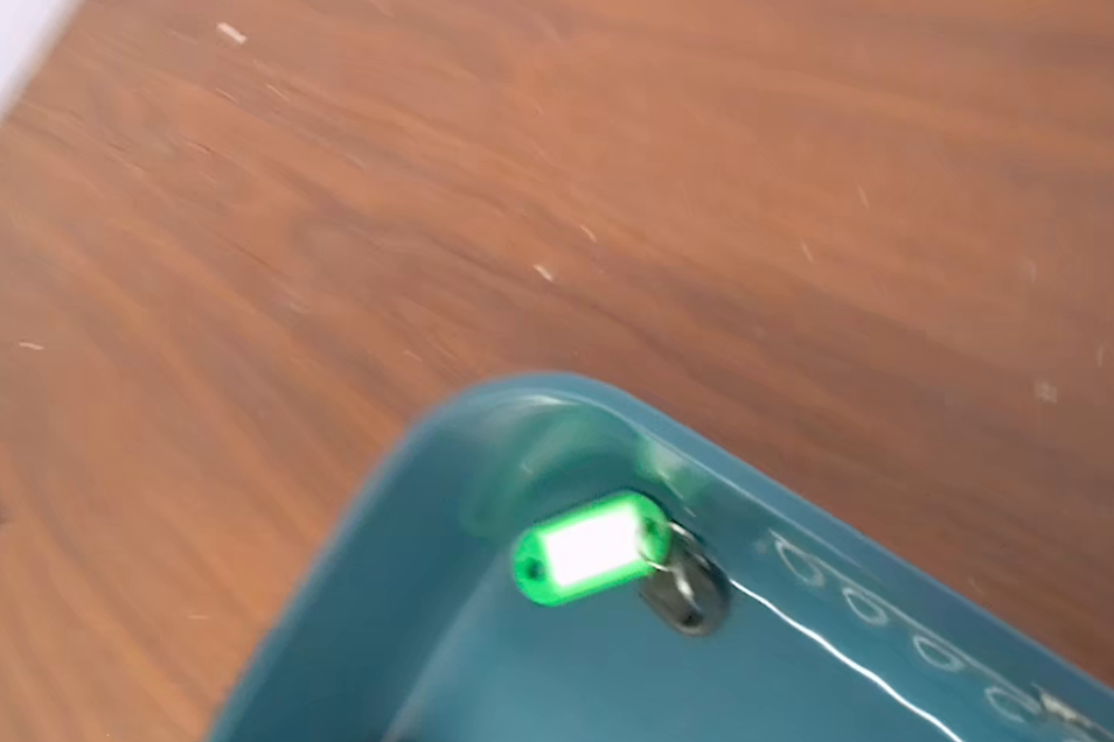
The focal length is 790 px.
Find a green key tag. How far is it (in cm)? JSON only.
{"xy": [603, 544], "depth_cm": 22.0}
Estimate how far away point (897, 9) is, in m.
0.261
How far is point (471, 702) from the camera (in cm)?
23.3
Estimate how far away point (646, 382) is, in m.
0.252
